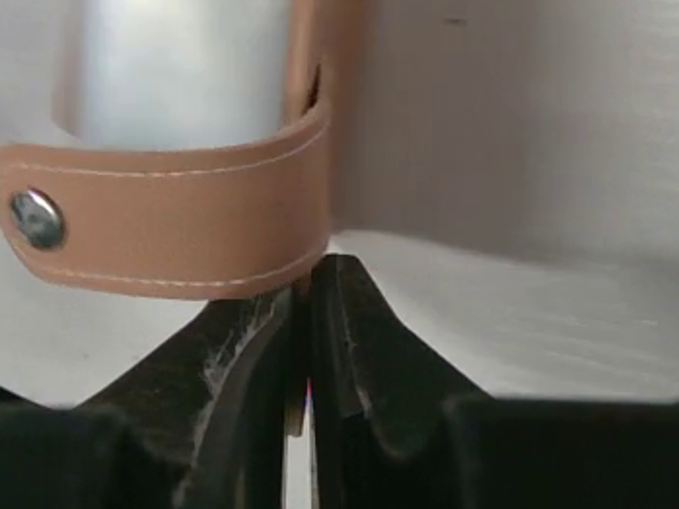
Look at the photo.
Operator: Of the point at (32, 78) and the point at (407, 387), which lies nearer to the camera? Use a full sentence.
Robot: Out of the point at (32, 78) and the point at (407, 387), closest to the camera is the point at (407, 387).
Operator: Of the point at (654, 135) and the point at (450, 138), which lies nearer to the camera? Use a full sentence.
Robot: Out of the point at (654, 135) and the point at (450, 138), closest to the camera is the point at (654, 135).
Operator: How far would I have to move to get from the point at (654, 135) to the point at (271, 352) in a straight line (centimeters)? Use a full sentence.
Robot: The point at (654, 135) and the point at (271, 352) sit about 8.7 centimetres from each other.
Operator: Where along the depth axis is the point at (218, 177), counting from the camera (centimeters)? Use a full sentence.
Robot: The point at (218, 177) appears at a camera distance of 10.6 centimetres.
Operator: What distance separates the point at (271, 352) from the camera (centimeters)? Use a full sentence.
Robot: The photo places the point at (271, 352) at a depth of 10.6 centimetres.
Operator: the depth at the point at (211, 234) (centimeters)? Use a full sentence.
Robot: The point at (211, 234) is at a depth of 10.9 centimetres.
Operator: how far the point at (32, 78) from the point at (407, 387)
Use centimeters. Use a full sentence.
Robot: In the real scene, the point at (32, 78) and the point at (407, 387) are separated by 22.0 centimetres, point to point.
